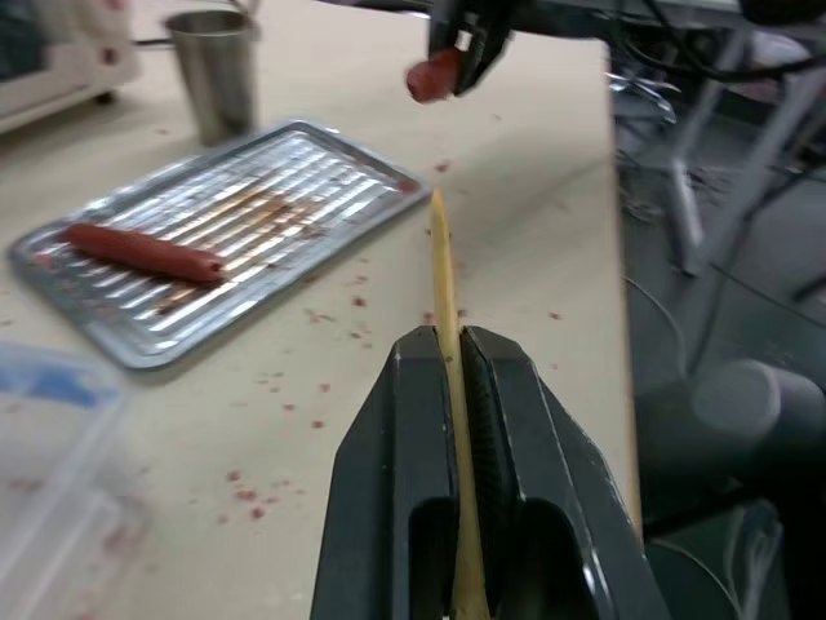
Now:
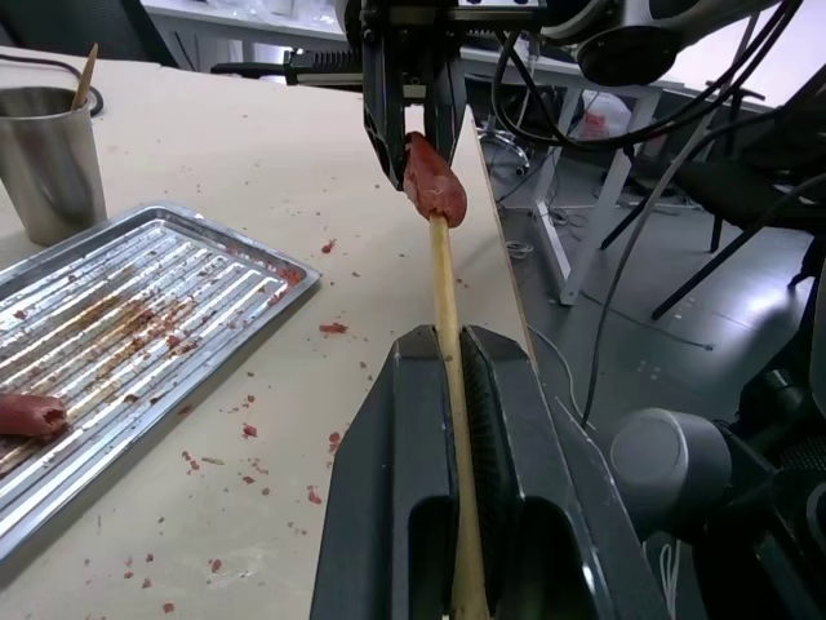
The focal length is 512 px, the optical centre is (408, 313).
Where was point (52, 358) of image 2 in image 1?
[216, 231]
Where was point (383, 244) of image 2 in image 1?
[495, 169]
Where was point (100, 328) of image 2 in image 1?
[251, 213]
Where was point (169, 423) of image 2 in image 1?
[299, 287]
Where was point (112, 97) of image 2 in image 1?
[270, 27]
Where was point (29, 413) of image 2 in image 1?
[199, 263]
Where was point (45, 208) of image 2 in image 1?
[215, 115]
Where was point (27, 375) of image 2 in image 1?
[199, 240]
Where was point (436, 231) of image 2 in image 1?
moved
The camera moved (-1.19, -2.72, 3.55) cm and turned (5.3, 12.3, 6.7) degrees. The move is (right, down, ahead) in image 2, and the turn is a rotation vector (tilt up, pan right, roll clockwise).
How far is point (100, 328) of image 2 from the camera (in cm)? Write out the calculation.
Match in image 1: (251, 213)
Lens distortion: small
Corrected for the turn = (251, 213) rotated by (-5.3, -12.3, -6.7) degrees = (114, 281)
Parallax in y = 281 - 328 = -47 px
Pixels from centre = 281 - 313 = -32 px
Depth = (focal length * move down - pixels from centre * move ahead) / parallax = (512 * (-2.72) - (-32) * 3.55) / (-47) = (-1392.64 - (-113.6)) / (-47) = -1279.04 / (-47) = 27.2 cm
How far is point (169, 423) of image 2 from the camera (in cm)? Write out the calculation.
Match in image 1: (299, 287)
Lens distortion: small
Corrected for the turn = (299, 287) rotated by (-5.3, -12.3, -6.7) degrees = (177, 355)
Parallax in y = 355 - 423 = -68 px
Pixels from centre = 355 - 313 = 42 px
Depth = (focal length * move down - pixels from centre * move ahead) / parallax = (512 * (-2.72) - 42 * 3.55) / (-68) = (-1392.64 - 149.1) / (-68) = -1541.74 / (-68) = 22.7 cm
